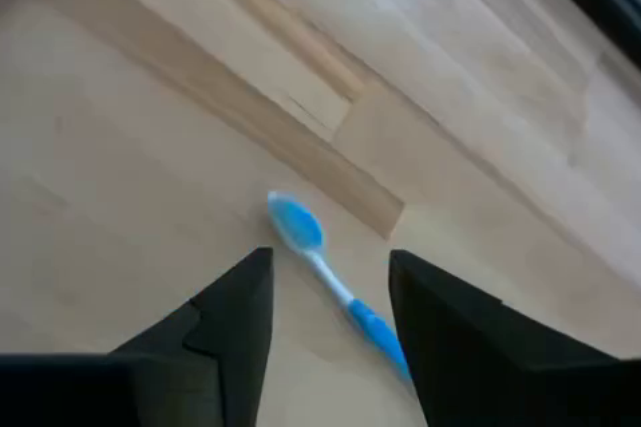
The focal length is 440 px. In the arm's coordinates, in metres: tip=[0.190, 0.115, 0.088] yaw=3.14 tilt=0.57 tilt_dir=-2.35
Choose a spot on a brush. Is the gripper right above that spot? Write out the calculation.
Brush: pixel (332, 281)
Going straight down, the gripper lands at: (233, 242)
Gap right in the image ≈ 0.047 m
Gap up in the image ≈ -0.020 m
Image right, in the arm's axes = (cos(yaw), sin(yaw)) = (cos(3.14), sin(3.14)) = (-1.000, 0.002)
Image up, in the arm's axes = (-sin(yaw), cos(yaw)) = (-0.002, -1.000)
Move = gap right × image right + gap up × image up = 0.047 × (-1.000, 0.002) + (-0.020) × (-0.002, -1.000) = (-0.047, 0.020) m
Target = tip + move = (0.190, 0.115) + (-0.047, 0.020) = (0.143, 0.135) m
Distance to move = √((-0.047)² + 0.020²) = 0.051 m
Lined up (within 0.02 m)? 0.051 ≥ 0.02, so no
